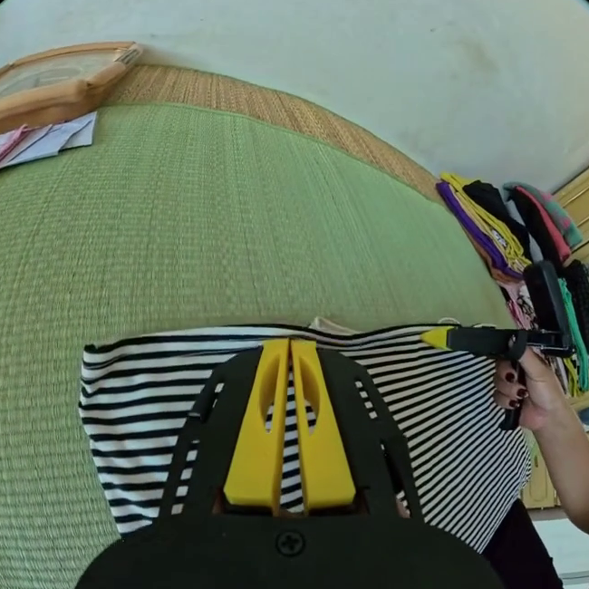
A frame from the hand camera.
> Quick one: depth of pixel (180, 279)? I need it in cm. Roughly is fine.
27
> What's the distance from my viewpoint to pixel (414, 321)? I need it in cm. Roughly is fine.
44
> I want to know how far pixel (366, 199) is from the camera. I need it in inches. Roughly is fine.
23
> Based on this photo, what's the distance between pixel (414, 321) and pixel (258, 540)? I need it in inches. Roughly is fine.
18
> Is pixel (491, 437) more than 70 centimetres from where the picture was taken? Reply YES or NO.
NO
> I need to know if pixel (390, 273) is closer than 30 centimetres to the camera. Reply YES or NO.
NO
